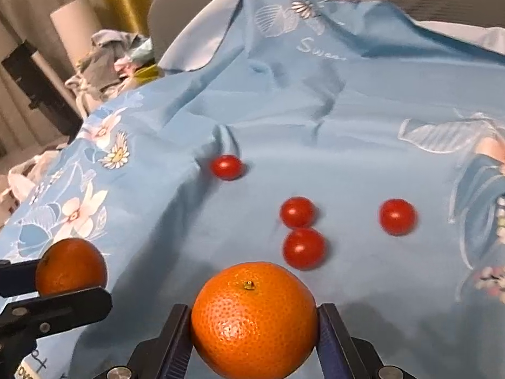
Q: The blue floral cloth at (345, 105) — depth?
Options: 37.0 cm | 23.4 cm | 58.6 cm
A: 37.0 cm
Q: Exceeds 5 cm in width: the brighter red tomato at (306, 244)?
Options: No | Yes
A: No
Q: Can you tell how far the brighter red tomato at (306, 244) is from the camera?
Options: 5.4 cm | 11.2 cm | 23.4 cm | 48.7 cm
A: 23.4 cm
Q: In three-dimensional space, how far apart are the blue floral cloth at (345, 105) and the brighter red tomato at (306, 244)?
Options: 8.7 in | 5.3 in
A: 8.7 in
